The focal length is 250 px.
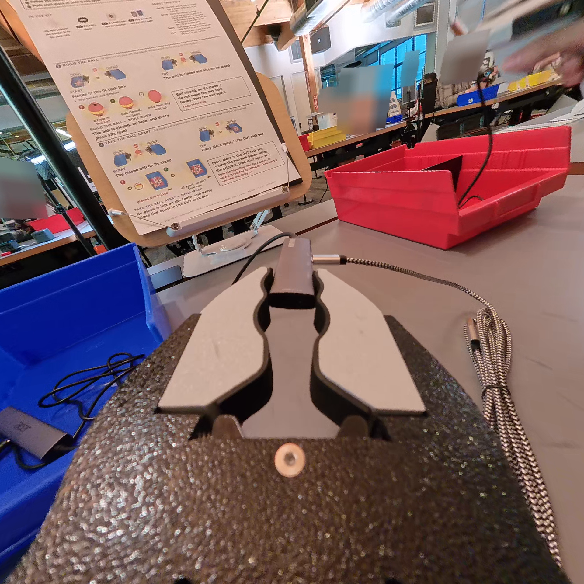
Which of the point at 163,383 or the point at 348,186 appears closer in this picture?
the point at 163,383

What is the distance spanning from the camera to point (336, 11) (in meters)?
4.874

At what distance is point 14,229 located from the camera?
1.437 m

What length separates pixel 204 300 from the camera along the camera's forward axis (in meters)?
0.377

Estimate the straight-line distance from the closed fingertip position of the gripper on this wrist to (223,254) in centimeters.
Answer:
40.9

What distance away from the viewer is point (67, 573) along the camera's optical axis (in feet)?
0.120

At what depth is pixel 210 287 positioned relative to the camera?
414 mm

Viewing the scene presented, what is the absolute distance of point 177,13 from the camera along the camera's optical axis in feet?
1.369

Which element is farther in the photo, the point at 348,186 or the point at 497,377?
the point at 348,186

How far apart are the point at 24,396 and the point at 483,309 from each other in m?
0.493

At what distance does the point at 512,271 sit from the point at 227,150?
434mm

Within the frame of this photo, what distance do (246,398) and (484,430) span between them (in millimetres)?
59

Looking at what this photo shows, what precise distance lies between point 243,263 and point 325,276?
37.1 centimetres

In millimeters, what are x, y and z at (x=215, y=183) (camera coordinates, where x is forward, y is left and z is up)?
(401, 126, 178)

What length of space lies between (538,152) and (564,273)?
8.66 inches

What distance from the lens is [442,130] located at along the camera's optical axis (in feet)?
2.251

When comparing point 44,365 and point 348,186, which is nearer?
point 44,365

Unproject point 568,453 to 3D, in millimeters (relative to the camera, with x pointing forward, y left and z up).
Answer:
(131, -147, -86)

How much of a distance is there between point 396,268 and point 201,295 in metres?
0.292

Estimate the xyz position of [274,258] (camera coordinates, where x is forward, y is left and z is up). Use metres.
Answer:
(0.455, 0.032, 0.063)

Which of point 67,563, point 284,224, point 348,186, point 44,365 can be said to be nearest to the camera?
point 67,563

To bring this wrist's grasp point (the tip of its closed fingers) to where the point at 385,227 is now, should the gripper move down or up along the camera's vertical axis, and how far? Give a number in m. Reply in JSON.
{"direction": "up", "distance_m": 0.099}

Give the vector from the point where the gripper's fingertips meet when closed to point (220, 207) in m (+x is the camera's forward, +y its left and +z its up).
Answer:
(0.252, 0.115, 0.125)

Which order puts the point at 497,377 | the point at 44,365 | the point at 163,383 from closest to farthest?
the point at 163,383 → the point at 497,377 → the point at 44,365

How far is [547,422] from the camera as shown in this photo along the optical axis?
144mm

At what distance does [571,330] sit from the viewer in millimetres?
190

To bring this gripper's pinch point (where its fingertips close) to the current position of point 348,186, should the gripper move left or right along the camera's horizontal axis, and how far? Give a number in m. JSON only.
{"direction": "right", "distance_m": 0.104}
